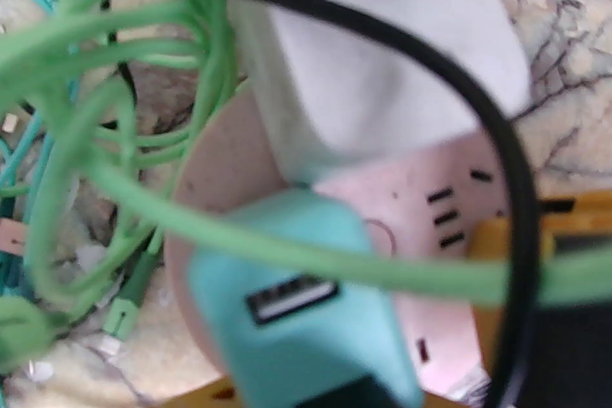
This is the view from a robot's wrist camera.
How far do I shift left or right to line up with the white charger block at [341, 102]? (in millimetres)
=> That's 9mm right.
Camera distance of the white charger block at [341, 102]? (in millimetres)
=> It's 61mm away.
